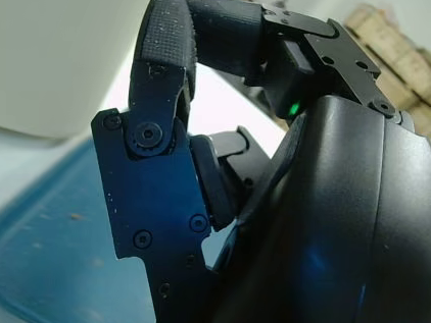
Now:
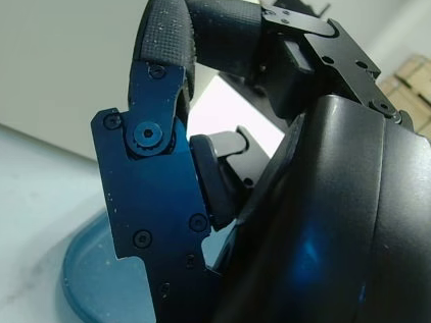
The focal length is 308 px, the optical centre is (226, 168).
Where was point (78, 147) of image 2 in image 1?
out of view
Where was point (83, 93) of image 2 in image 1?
out of view
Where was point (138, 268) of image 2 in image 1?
[75, 247]
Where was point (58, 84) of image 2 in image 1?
out of view
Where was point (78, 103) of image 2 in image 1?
out of view
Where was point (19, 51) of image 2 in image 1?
out of view
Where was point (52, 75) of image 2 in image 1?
out of view
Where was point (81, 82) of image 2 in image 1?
out of view
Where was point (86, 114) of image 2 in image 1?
out of view
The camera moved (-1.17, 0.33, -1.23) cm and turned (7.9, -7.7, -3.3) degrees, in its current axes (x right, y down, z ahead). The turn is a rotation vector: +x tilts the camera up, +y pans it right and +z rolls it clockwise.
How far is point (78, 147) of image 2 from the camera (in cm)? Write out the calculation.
Match in image 1: out of view, so can't triangulate
Estimated depth ~ 22.8 cm
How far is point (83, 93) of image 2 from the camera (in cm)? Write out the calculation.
Match in image 1: out of view, so can't triangulate
Estimated depth ~ 20.4 cm
